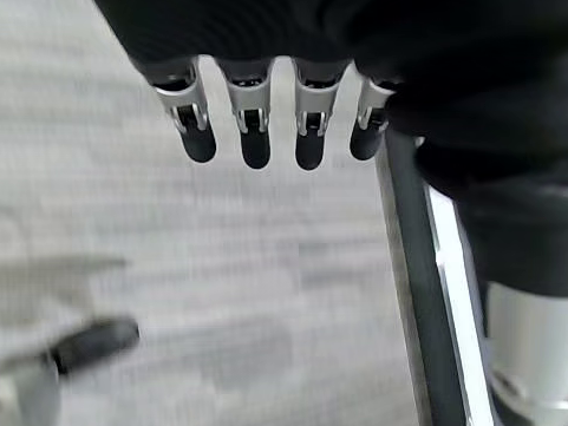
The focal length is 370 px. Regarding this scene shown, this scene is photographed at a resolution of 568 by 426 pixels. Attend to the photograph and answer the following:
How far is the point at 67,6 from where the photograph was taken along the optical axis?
0.68 m

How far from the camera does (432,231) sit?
0.72 m

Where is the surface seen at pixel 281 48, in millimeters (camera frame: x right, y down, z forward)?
(0, -34, 81)

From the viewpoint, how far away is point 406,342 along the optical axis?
0.78m

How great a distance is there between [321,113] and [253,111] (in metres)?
0.04

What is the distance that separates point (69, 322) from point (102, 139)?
0.30 m

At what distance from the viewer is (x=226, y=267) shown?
0.67m

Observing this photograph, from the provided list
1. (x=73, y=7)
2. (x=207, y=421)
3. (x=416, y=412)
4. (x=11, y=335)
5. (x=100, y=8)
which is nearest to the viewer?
(x=100, y=8)

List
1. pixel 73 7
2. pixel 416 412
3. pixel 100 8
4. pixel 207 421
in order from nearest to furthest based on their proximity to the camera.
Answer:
pixel 100 8 < pixel 207 421 < pixel 73 7 < pixel 416 412

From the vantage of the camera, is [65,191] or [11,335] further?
[65,191]

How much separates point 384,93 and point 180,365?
24.24 inches

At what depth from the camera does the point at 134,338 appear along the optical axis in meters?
0.59

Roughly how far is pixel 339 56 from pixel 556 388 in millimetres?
71

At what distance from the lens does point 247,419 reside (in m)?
0.63

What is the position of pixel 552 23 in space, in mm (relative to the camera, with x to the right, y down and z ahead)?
(25, -18, 35)

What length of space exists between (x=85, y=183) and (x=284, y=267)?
363mm

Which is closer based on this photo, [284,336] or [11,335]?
[11,335]

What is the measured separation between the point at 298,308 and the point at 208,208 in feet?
0.84

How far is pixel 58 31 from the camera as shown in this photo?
66.2cm

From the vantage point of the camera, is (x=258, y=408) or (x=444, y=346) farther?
(x=444, y=346)

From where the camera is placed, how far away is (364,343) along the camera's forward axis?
2.442ft

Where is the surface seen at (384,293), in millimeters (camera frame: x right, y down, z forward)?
(220, 178, 789)

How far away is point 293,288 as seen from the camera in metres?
0.71
